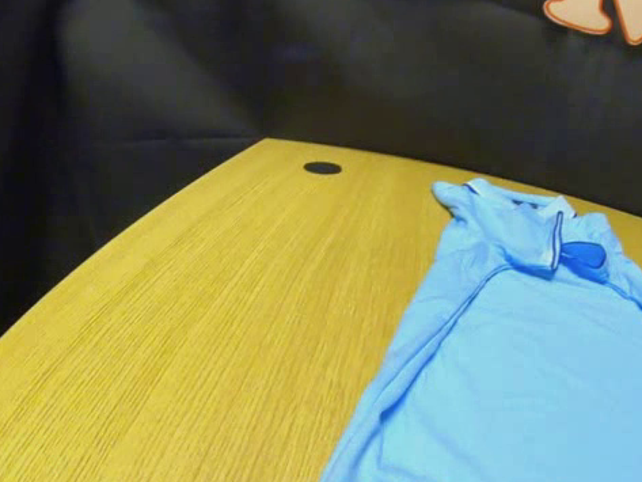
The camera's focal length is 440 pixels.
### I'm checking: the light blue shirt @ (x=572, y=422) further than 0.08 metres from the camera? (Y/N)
Y

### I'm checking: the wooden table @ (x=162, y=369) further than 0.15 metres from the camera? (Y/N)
Y

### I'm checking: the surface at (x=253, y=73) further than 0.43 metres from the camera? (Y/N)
Y

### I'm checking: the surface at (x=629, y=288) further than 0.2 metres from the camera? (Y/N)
Y

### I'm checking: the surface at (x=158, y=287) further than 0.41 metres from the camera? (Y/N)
N

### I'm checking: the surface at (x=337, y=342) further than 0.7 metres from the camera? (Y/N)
N

